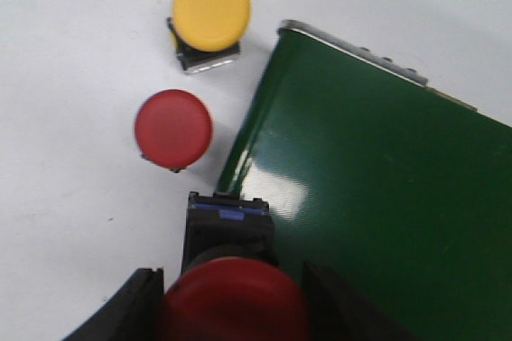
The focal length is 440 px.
Which way, right or left, should the robot turn its wrist to bring the red button at pixel [172, 124] to the middle of the picture?
=> left
Which side edge, right or left, would the red button at pixel [172, 124] leave the frame through if it took the shortest horizontal path out?
=> left
